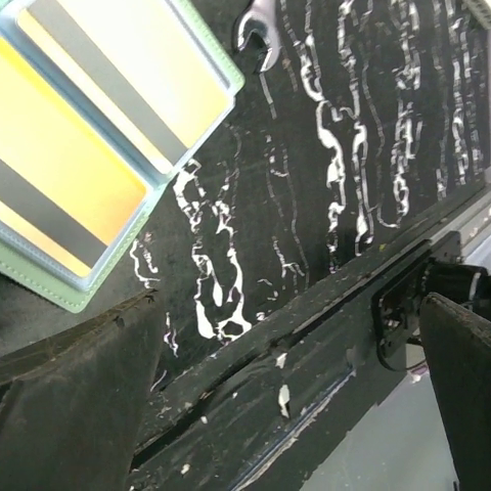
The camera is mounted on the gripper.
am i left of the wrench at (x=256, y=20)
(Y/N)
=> N
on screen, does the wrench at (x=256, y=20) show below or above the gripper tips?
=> The wrench at (x=256, y=20) appears above the gripper tips in the frame.
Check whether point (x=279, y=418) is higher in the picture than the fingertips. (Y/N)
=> N.
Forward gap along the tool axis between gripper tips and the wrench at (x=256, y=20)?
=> Around 7.8 in to go.
